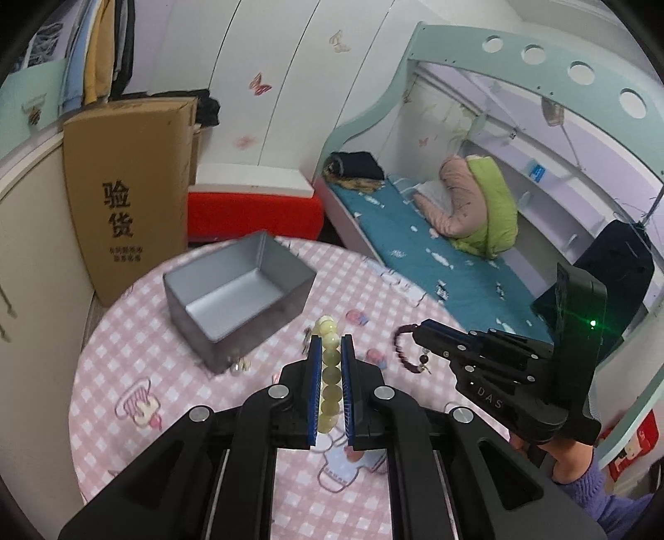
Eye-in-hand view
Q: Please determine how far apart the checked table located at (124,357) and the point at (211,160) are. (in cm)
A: approx. 142.1 centimeters
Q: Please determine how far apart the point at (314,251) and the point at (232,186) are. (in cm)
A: approx. 95.7 centimeters
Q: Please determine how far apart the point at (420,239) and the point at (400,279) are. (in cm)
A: approx. 95.0 centimeters
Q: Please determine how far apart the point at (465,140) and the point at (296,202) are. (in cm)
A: approx. 159.5 centimeters
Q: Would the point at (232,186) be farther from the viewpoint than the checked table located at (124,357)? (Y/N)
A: Y
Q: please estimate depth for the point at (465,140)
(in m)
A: approx. 1.747 meters
